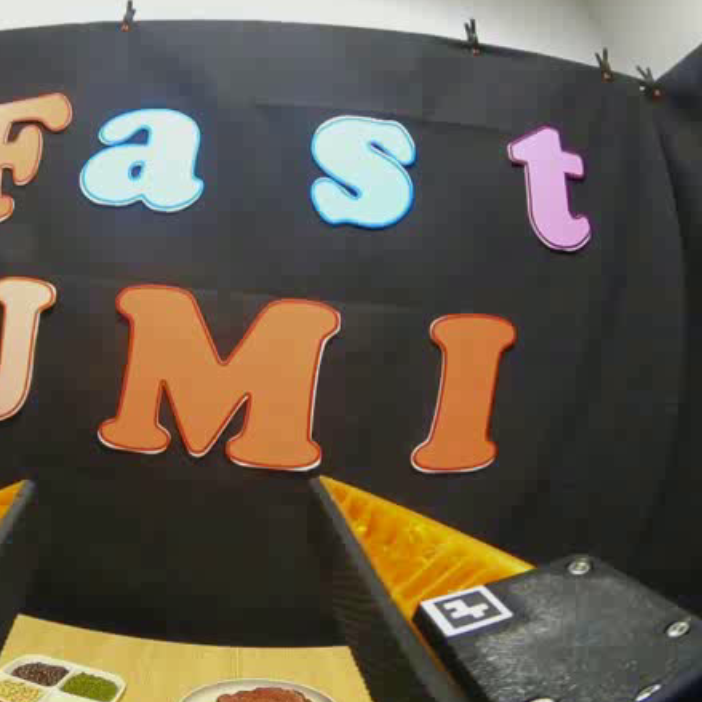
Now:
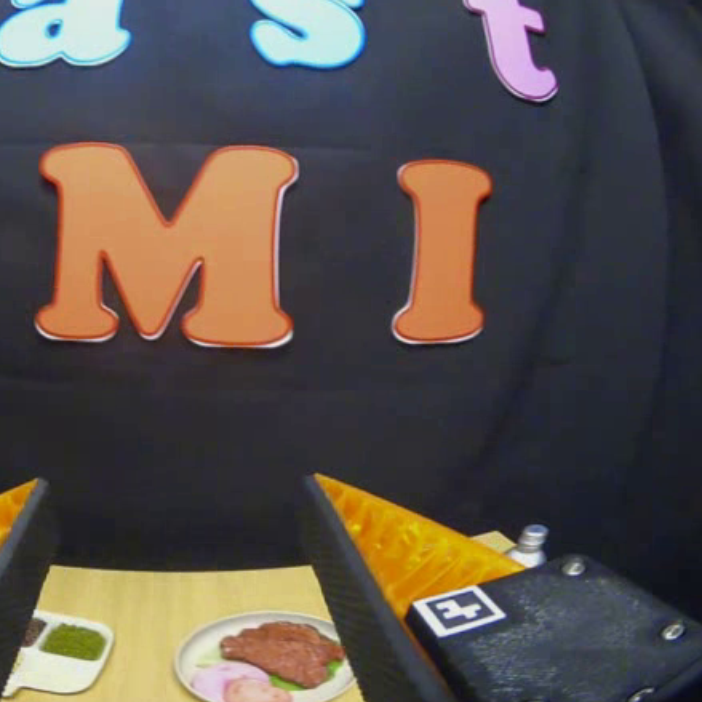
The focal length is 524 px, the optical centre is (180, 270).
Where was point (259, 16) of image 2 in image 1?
[320, 173]
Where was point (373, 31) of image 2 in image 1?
[421, 188]
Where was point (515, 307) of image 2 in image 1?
[528, 440]
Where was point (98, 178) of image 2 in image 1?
[165, 318]
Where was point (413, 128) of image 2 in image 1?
[449, 282]
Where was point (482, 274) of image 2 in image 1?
[498, 414]
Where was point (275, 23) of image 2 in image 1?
[333, 181]
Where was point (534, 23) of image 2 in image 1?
[574, 168]
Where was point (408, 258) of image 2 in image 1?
[432, 400]
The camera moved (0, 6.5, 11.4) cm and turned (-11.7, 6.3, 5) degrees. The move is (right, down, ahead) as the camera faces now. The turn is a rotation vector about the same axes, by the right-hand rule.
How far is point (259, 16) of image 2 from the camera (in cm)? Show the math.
In image 1: (320, 173)
Lens distortion: too large to triangulate
Estimated depth ≈ 72.2 cm
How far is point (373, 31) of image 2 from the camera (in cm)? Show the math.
In image 1: (421, 188)
Lens distortion: too large to triangulate
Estimated depth ≈ 71.2 cm
